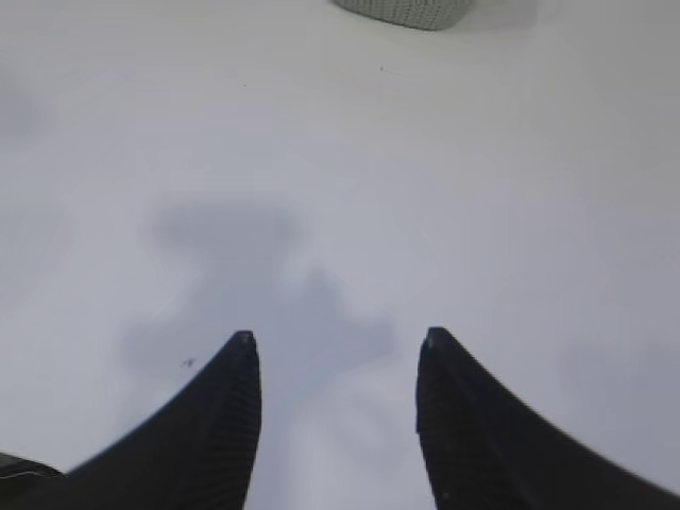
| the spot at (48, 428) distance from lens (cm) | 29.8 |
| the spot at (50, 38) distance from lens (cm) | 39.6 |
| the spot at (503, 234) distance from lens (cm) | 36.7 |
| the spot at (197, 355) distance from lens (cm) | 32.0 |
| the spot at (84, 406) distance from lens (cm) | 30.4 |
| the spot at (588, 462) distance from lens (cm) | 6.9 |
